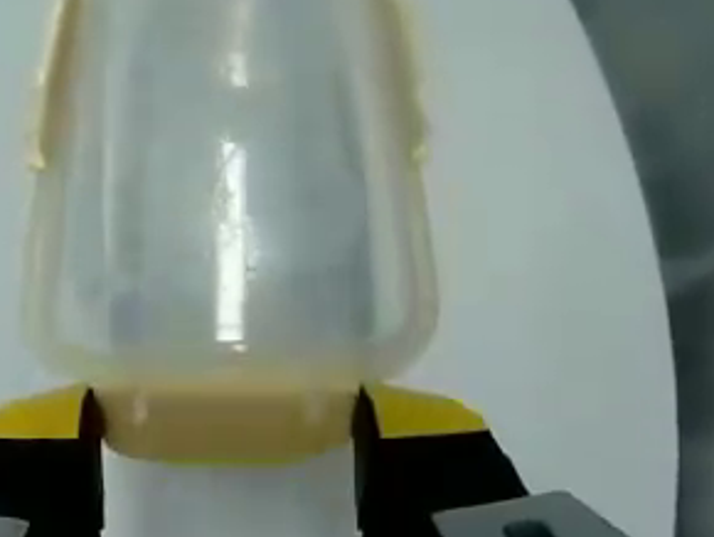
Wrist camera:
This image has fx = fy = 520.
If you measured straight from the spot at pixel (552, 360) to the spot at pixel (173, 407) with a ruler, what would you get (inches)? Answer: It's about 7.3 in.
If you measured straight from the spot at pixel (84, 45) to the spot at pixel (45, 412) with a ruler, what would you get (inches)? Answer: It's about 7.2 in.
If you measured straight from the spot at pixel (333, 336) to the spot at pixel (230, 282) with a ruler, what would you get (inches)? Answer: It's about 1.8 in.
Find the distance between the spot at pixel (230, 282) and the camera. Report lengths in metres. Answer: Estimated at 0.199 m.
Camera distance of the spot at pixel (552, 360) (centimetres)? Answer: Approximately 24.0 cm.
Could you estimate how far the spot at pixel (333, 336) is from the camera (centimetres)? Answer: Roughly 20.6 cm from the viewpoint.
